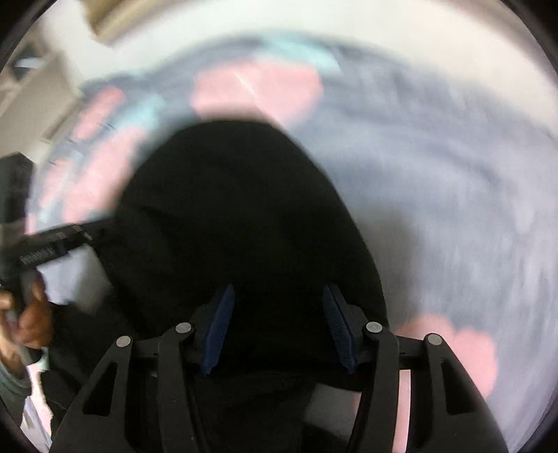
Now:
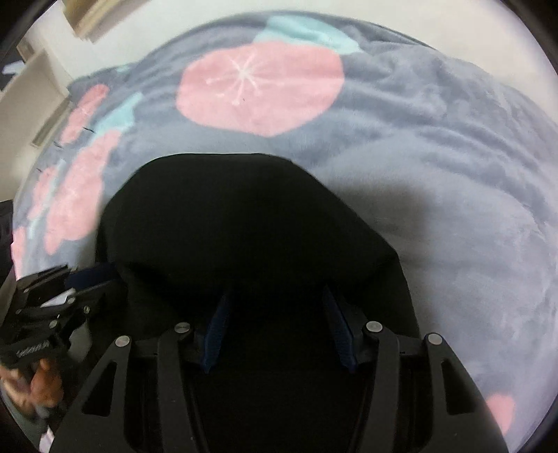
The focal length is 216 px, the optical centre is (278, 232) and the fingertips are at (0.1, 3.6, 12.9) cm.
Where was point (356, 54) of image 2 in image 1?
[333, 72]
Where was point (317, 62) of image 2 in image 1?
[302, 78]
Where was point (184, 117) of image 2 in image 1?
[197, 116]
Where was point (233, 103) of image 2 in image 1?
[238, 107]
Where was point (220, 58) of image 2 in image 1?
[227, 70]
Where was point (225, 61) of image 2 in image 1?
[231, 73]
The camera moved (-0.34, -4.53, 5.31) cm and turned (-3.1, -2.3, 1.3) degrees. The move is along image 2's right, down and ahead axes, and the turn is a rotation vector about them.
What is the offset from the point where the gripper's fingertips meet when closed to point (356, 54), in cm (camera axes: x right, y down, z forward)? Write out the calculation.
In image 1: (333, 72)
Lens distortion: too large to triangulate
Estimated depth ≈ 14.8 cm
Right of the camera ≈ 7.7 cm
Down from the camera ≈ -17.6 cm
Offset = (right, down, depth) - fingertips = (7.7, -17.6, 14.8) - (0.1, 3.6, 12.9) = (7.6, -21.2, 1.9) cm
If I closed now, would that point be between the fingertips? no
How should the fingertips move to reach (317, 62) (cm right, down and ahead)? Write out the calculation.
In image 1: (302, 78)
Lens distortion: too large to triangulate
Estimated depth ≈ 15.6 cm
Right of the camera ≈ 3.7 cm
Down from the camera ≈ -16.2 cm
Offset = (right, down, depth) - fingertips = (3.7, -16.2, 15.6) - (0.1, 3.6, 12.9) = (3.6, -19.8, 2.7) cm
If I closed now, would that point be between the fingertips? no
